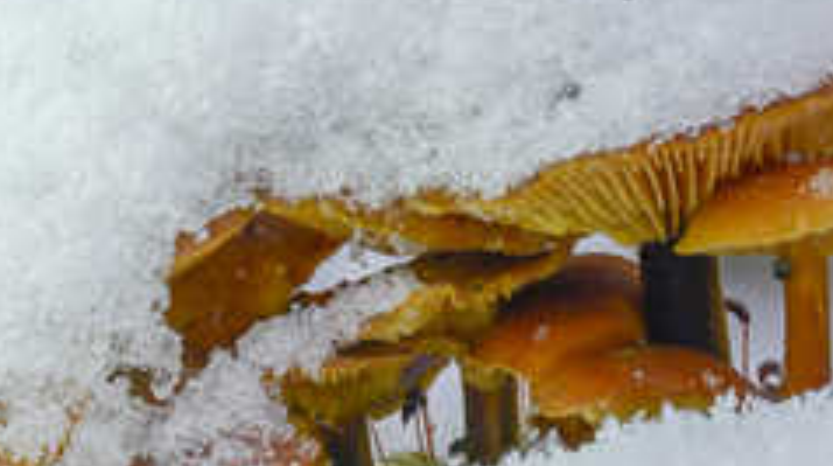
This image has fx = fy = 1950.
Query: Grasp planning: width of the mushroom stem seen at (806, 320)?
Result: 0.4 cm
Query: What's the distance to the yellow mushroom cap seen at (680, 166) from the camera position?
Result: 18.9 cm
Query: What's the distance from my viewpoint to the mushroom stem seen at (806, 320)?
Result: 20.6 cm
